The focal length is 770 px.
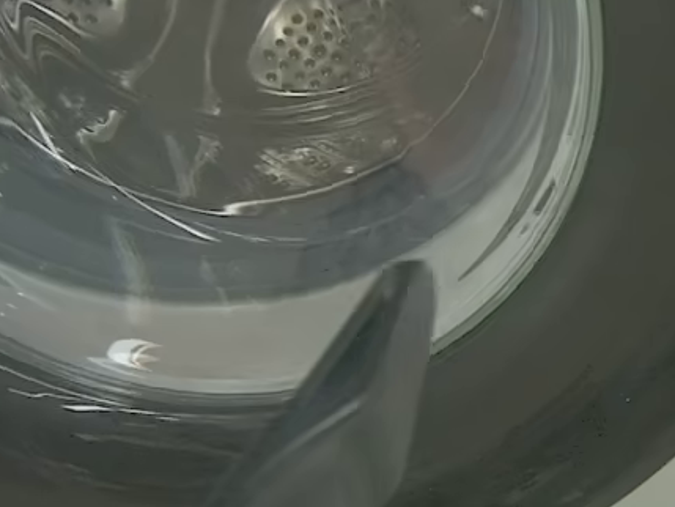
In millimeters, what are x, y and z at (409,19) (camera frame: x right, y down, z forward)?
(33, -109, 361)

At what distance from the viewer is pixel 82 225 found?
1.379ft

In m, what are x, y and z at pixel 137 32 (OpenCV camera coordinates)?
(-0.087, -0.101, 0.386)

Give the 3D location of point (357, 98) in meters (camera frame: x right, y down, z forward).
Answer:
(0.011, -0.076, 0.389)

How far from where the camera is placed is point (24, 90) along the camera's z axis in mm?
399

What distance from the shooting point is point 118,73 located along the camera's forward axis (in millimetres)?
397

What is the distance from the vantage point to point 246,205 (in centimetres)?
42.1

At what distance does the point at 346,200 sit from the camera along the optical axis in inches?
16.14

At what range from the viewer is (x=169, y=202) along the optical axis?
0.423 m

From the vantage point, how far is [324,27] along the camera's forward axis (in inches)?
14.78

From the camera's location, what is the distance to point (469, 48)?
1.164 ft

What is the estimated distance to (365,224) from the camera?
41.1cm
